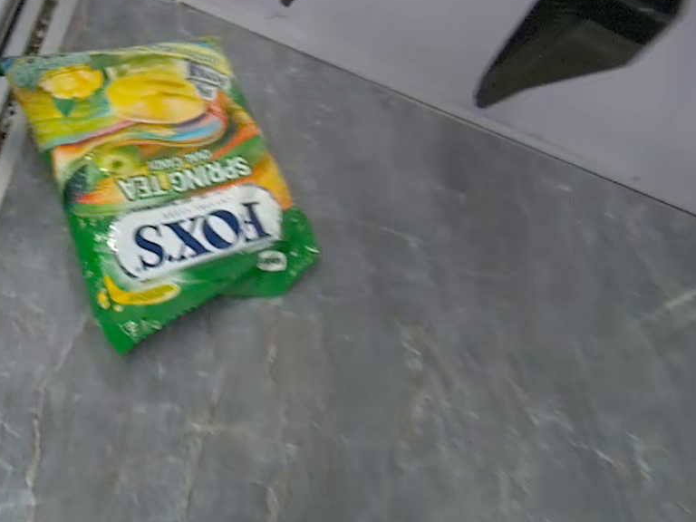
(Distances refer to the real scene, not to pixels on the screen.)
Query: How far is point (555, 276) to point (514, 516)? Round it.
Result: ~17 cm
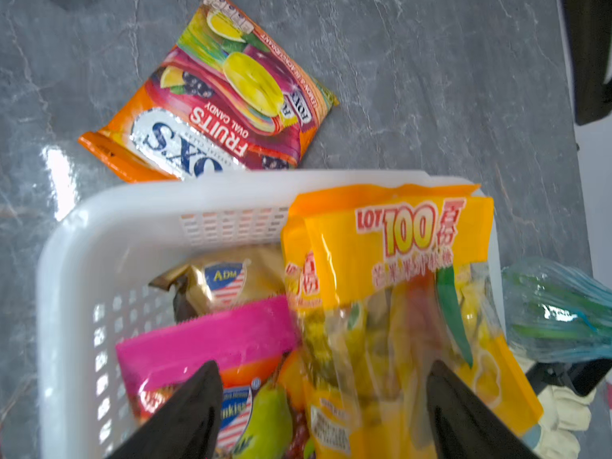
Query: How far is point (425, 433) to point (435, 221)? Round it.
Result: ~10 cm
